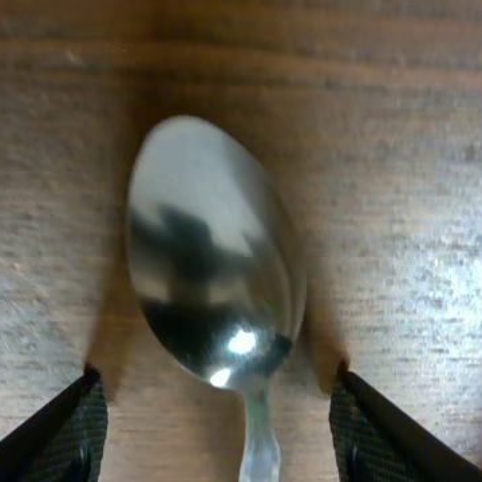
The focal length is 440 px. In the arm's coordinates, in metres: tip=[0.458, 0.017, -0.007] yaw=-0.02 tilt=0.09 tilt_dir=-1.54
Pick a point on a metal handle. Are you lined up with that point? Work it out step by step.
Metal handle: at (261, 459)
Spot straight below the gripper: (217, 389)
Gap right in the picture ≈ 0.010 m
Gap up in the picture ≈ -0.020 m
Picture right, in the arm's axes = (cos(yaw), sin(yaw)) = (cos(-0.02), sin(-0.02)) = (1.000, -0.020)
Picture up, in the arm's axes = (-sin(yaw), cos(yaw)) = (0.020, 1.000)
Move = gap right × picture right + gap up × picture up = 0.010 × (1.000, -0.020) + (-0.020) × (0.020, 1.000) = (0.010, -0.020) m
Goal = tip + move = (0.458, 0.017) + (0.010, -0.020) = (0.468, -0.003) m
Length of the move = √(0.010² + (-0.020)²) = 0.022 m
Lined up (within 0.02 m)? 0.022 ≥ 0.02, so no
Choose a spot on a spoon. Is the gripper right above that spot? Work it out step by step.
Spoon: at (216, 267)
Spot straight below the gripper: (217, 389)
Gap right in the picture ≈ -0.001 m
Gap up in the picture ≈ 0.041 m
Picture right, in the arm's axes = (cos(yaw), sin(yaw)) = (cos(-0.02), sin(-0.02)) = (1.000, -0.020)
Picture up, in the arm's axes = (-sin(yaw), cos(yaw)) = (0.020, 1.000)
Move = gap right × picture right + gap up × picture up = -0.001 × (1.000, -0.020) + 0.041 × (0.020, 1.000) = (0.000, 0.041) m
Goal = tip + move = (0.458, 0.017) + (0.000, 0.041) = (0.458, 0.058) m
Length of the move = √(0.000² + 0.041²) = 0.041 m
Lined up (within 0.02 m)? 0.041 ≥ 0.02, so no
